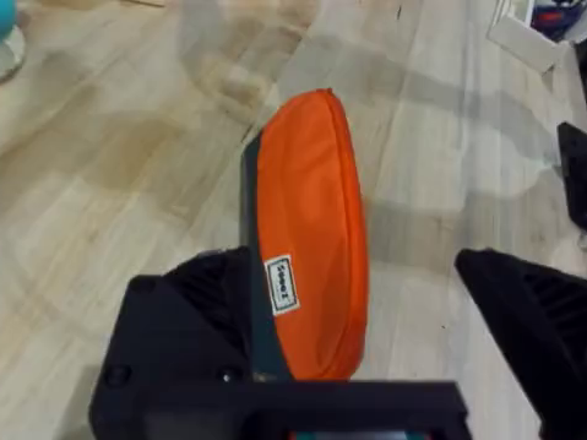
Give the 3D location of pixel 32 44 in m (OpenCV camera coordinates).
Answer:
(-0.223, -0.150, 0.365)

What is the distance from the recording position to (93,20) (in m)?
0.412

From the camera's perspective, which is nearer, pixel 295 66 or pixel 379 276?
pixel 379 276

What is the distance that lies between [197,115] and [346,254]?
0.214 meters

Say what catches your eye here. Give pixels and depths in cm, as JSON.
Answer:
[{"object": "small white label", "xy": [282, 284], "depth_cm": 29.0}]

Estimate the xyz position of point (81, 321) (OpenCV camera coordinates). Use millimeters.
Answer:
(-132, 64, 268)

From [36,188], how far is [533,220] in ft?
1.662

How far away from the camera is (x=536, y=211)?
21.33 inches

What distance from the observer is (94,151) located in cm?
33.6

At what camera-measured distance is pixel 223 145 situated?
39.5cm

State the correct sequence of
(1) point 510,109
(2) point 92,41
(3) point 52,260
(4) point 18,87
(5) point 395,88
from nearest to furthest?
(3) point 52,260 < (4) point 18,87 < (2) point 92,41 < (5) point 395,88 < (1) point 510,109

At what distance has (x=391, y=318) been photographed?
0.372m

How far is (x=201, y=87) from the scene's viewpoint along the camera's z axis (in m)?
0.423

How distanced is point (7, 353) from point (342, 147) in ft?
0.785

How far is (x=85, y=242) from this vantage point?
0.296 meters

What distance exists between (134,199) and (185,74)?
0.515 ft

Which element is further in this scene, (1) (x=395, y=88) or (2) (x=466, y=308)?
(1) (x=395, y=88)

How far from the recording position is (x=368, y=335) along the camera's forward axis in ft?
1.160
